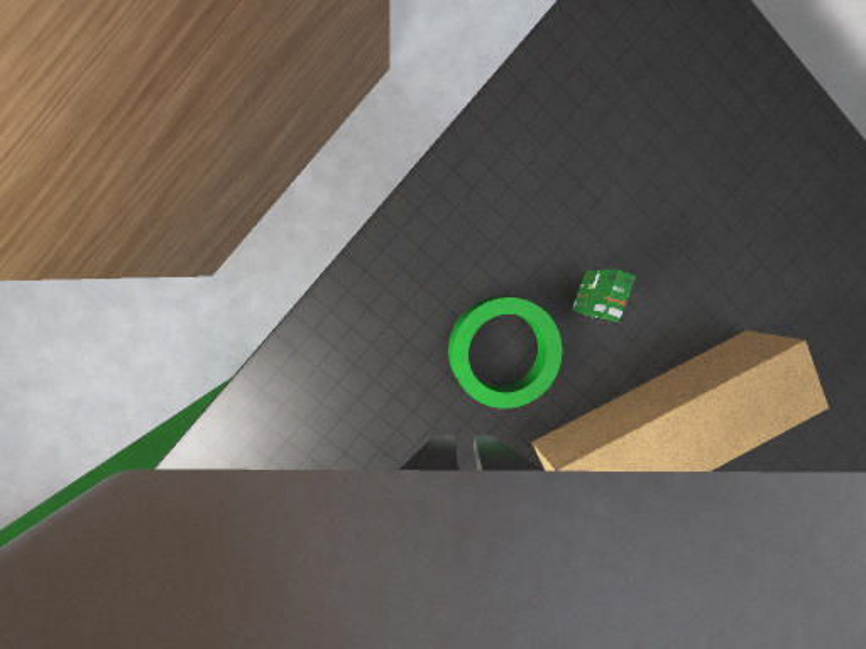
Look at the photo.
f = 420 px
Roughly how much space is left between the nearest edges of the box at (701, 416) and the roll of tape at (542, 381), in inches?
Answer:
2.0
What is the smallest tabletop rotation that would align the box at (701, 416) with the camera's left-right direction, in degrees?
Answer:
26
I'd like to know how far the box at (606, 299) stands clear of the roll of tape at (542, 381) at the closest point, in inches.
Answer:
1.1
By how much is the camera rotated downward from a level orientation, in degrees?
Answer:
81
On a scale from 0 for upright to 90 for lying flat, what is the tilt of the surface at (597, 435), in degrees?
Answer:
0
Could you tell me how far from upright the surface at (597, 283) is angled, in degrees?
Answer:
0
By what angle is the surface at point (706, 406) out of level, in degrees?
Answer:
1
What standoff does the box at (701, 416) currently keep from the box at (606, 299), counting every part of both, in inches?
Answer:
3.7
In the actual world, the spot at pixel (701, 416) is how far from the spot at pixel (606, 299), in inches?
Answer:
5.5
